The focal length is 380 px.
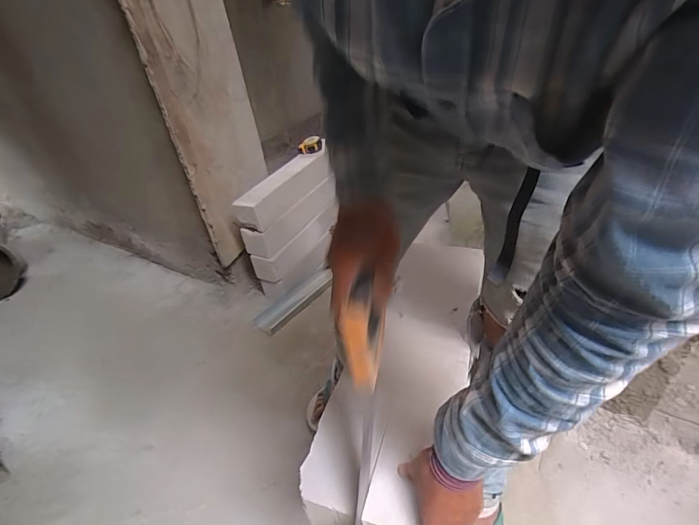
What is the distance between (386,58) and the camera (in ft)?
0.82

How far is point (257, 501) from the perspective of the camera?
0.85m

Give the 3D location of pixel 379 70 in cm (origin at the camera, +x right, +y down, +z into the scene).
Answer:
(2.2, -13.8, 27.0)

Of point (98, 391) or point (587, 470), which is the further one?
point (98, 391)

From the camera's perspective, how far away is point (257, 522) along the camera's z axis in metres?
0.81

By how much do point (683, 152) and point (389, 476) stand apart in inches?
18.80

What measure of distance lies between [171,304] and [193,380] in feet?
1.43

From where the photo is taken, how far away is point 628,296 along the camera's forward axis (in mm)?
215

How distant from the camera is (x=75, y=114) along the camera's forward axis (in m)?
1.28

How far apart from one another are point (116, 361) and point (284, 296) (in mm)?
601

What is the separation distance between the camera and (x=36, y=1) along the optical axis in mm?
1267

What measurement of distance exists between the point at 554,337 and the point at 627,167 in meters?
0.14

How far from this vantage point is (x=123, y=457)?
3.170 ft

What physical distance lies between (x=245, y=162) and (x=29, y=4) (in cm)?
86.6

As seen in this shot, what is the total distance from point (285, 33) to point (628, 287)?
2.57m

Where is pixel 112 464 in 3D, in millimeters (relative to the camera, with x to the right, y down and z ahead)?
(-597, 509, 948)

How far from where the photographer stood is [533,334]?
0.938 ft

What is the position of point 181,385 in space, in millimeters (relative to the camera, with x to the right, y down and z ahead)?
(-509, 374, 1140)

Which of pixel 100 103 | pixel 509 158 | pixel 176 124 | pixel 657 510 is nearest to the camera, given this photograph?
pixel 509 158

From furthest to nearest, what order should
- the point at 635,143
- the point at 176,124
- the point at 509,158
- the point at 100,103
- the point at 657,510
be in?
1. the point at 100,103
2. the point at 176,124
3. the point at 657,510
4. the point at 509,158
5. the point at 635,143

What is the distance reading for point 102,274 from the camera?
1.70 metres

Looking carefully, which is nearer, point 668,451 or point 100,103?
point 668,451

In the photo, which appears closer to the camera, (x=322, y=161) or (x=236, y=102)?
(x=236, y=102)
